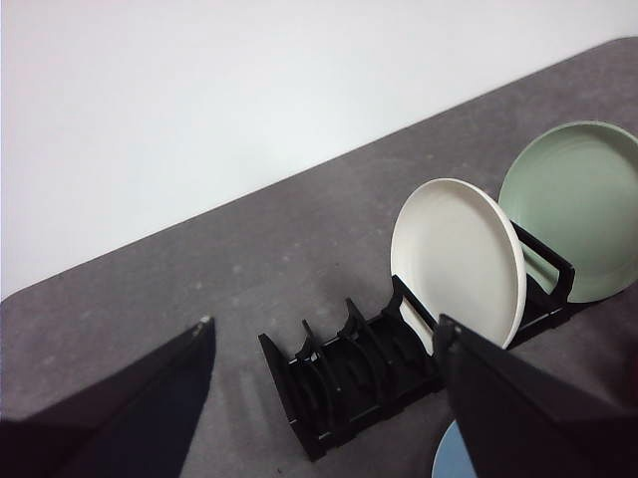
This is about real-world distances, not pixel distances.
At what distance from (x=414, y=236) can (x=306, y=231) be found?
26.4cm

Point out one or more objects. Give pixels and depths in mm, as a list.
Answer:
- cream-white plate [459,259]: 490 mm
- sage-green plate [578,204]: 521 mm
- plate rack [344,373]: 533 mm

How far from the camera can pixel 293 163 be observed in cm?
89.2

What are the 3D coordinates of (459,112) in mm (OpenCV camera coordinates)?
(276, -266, 944)

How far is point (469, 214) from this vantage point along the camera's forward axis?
18.72 inches

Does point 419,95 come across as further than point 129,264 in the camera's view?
Yes

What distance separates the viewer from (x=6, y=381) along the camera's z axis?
660mm

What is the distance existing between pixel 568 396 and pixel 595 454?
17 millimetres

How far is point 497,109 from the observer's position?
916 millimetres

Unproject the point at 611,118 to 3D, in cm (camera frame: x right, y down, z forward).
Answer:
(50.2, -21.5, 80.1)

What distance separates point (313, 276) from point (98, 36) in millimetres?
469

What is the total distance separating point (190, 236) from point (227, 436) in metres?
0.41

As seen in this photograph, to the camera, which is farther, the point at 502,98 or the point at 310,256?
the point at 502,98

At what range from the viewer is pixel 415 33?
0.83 meters

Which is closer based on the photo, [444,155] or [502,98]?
[444,155]

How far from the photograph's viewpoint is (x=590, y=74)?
0.94 m

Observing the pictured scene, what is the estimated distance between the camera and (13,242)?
77.1cm

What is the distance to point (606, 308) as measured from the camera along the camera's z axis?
20.88 inches
